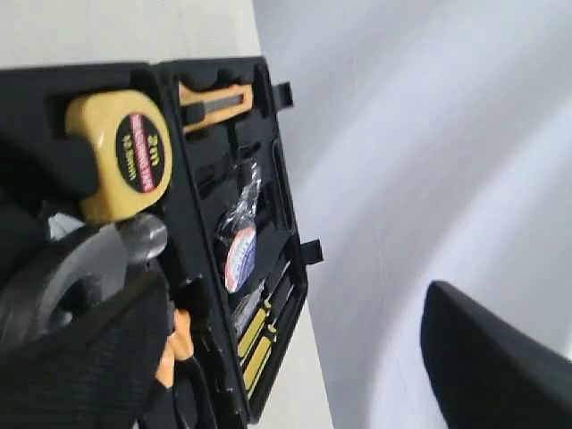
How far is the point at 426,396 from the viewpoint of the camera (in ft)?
2.94

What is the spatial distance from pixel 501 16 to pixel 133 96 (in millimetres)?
685

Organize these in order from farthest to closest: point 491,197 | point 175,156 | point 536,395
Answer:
point 491,197 → point 175,156 → point 536,395

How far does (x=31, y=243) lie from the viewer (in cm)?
16.8

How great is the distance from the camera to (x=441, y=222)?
81.7cm

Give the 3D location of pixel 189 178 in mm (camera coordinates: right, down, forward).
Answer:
(-60, -12, 276)

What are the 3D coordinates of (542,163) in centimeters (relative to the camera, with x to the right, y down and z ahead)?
(43.5, -5.7, 75.1)

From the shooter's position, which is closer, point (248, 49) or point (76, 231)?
point (76, 231)

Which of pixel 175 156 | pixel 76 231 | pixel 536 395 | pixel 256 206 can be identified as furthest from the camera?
pixel 256 206

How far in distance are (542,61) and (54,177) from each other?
764mm

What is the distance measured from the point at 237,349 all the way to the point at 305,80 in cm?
58.2

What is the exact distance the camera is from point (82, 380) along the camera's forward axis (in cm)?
7.4

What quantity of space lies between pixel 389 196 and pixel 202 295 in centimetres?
60.3

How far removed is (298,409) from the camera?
0.51 metres

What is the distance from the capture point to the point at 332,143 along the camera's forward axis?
827 millimetres

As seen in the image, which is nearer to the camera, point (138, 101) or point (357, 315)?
point (138, 101)

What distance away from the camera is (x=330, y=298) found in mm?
904

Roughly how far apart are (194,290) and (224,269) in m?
0.04

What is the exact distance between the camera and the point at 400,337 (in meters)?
0.88

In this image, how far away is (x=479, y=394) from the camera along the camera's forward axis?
89mm

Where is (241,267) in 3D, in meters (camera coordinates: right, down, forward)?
(-0.034, 0.055, 0.341)

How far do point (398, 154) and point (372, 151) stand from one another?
0.05 metres

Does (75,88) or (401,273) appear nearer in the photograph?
(75,88)
